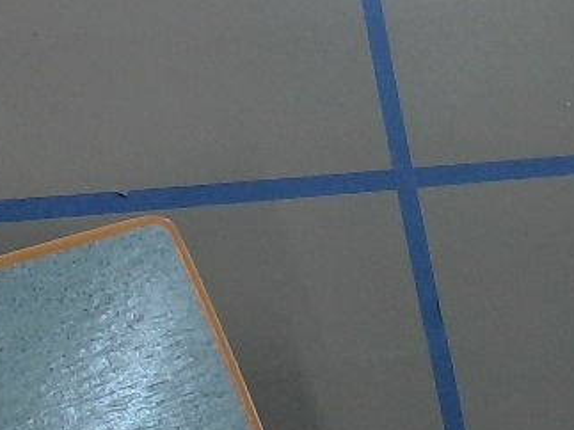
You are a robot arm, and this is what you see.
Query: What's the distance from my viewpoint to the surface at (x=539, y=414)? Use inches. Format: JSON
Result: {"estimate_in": 15.4}
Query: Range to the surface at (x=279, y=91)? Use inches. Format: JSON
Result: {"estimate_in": 15.8}
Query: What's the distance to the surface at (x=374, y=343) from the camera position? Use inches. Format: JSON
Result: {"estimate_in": 14.9}
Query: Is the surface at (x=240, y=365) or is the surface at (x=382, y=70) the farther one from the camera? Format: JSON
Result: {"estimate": "surface at (x=382, y=70)"}
